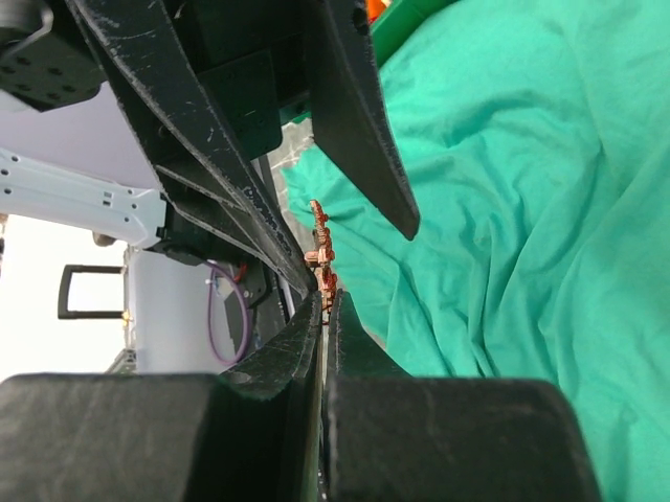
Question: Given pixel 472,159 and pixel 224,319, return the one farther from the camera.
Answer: pixel 224,319

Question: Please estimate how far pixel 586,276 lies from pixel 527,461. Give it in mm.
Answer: 292mm

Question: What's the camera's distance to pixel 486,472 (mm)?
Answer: 29mm

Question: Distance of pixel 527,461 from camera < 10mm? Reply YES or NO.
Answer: NO

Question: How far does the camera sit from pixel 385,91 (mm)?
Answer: 438mm

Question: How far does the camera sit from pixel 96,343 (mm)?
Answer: 2031mm

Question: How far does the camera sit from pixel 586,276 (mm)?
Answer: 279mm

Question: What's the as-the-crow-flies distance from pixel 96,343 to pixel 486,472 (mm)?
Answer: 2398mm

